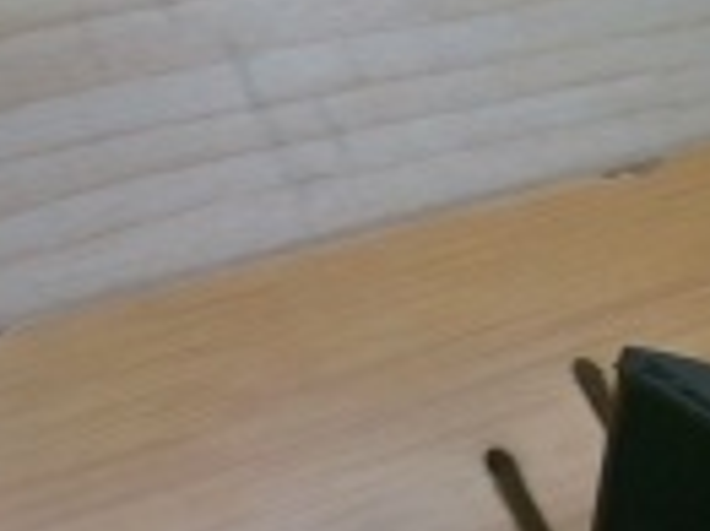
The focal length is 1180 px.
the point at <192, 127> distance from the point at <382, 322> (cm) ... 3.7
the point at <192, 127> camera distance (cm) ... 15.3
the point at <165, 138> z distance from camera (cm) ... 15.0
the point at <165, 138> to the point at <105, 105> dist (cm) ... 0.9
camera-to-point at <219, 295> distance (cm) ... 13.3
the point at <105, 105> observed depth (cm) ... 15.0
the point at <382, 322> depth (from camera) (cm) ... 13.7
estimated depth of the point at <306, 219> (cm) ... 15.1
